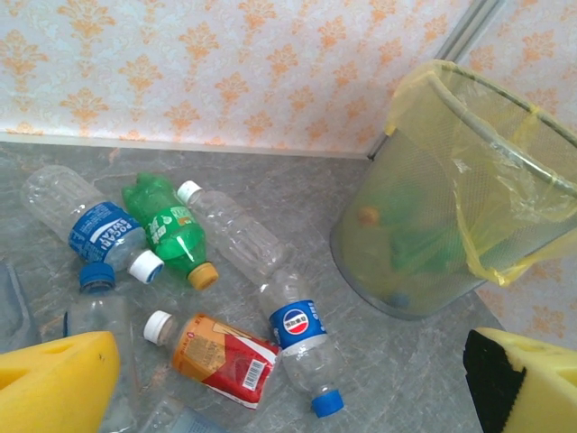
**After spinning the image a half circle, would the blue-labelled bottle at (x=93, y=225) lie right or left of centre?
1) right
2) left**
1

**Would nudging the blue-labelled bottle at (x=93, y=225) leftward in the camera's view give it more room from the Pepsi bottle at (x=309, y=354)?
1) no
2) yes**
2

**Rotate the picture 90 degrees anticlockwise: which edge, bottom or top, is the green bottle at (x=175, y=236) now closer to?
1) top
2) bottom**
2

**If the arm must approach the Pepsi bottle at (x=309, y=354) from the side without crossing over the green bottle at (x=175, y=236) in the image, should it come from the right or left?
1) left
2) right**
2

